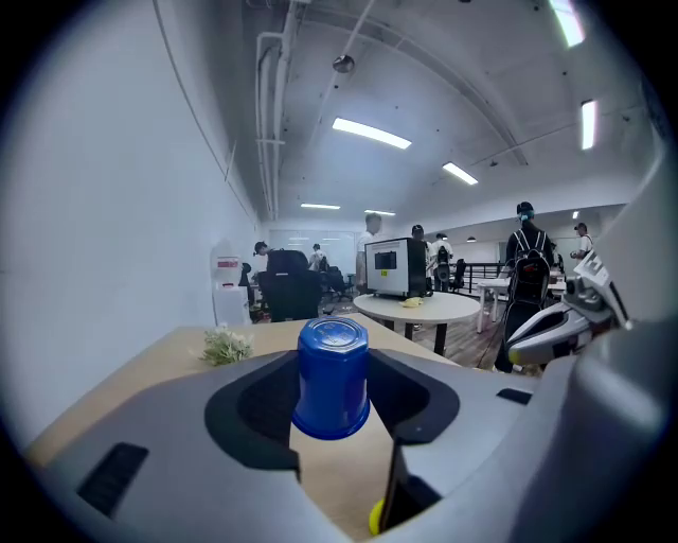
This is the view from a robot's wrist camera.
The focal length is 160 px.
the surface at (305, 307) camera depth: 4ft
camera-nearest of the surface at (351, 209) and the surface at (337, 344): The surface at (337, 344)
blue cup pixel: (331, 377)
